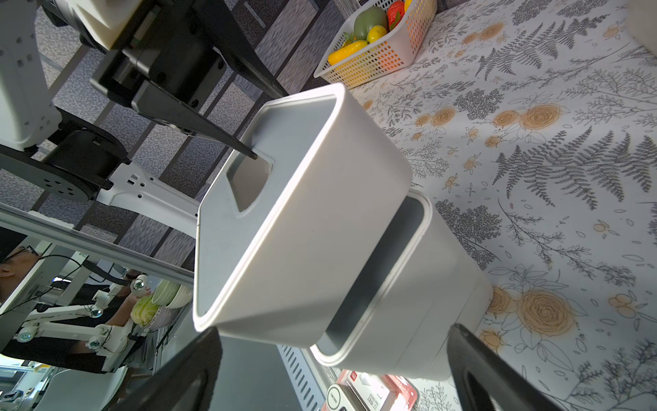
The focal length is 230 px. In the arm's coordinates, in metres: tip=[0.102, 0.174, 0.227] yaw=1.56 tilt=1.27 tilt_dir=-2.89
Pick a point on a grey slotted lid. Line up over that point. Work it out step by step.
Grey slotted lid: pixel (287, 136)
Where the gripper would land: (480, 387)
Offset right in the image ≈ 0.000 m
Offset up in the image ≈ 0.089 m
Image right, in the arm's axes = (cos(yaw), sin(yaw)) = (cos(1.56), sin(1.56)) = (0.011, 1.000)
Image up, in the arm's axes = (-sin(yaw), cos(yaw)) = (-1.000, 0.011)
Move = offset right · image right + offset up · image up = 0.000 · (0.011, 1.000) + 0.089 · (-1.000, 0.011) = (-0.089, 0.001) m
New position = tip + move = (0.102, 0.174) + (-0.089, 0.001) = (0.013, 0.175) m
Length of the move = √((-0.089)² + 0.001²) = 0.089 m
Lined up already (within 0.02 m)? 0.089 ≥ 0.02, so no
